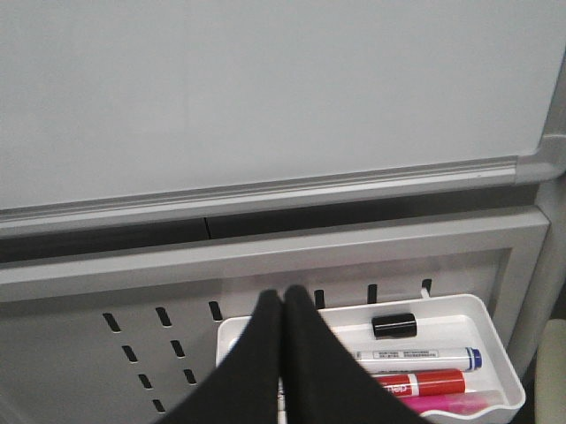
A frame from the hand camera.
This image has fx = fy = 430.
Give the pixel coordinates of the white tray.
<494, 339>

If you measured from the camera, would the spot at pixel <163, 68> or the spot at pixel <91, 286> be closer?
the spot at pixel <163, 68>

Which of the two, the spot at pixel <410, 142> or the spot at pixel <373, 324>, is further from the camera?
the spot at pixel <373, 324>

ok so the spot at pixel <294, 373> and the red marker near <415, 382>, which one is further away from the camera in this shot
the red marker near <415, 382>

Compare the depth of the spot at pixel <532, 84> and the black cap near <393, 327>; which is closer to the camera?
the spot at pixel <532, 84>

